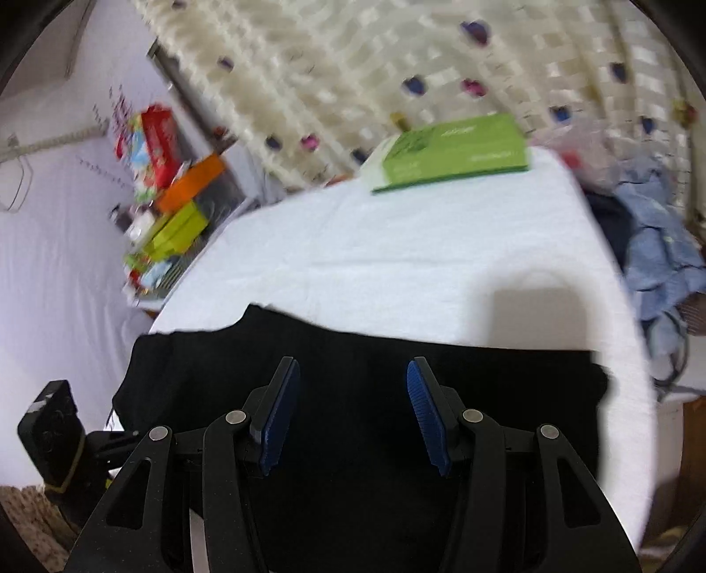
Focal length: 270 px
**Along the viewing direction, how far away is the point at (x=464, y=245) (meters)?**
The depth is 0.230 meters.

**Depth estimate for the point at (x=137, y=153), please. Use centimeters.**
About 56.2 centimeters.

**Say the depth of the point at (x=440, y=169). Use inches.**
The point at (x=440, y=169) sits about 12.0 inches away.

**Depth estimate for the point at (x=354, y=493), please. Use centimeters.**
About 12.7 centimeters from the camera.

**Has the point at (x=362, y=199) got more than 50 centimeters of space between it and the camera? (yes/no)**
no

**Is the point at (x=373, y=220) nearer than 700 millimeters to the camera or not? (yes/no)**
yes

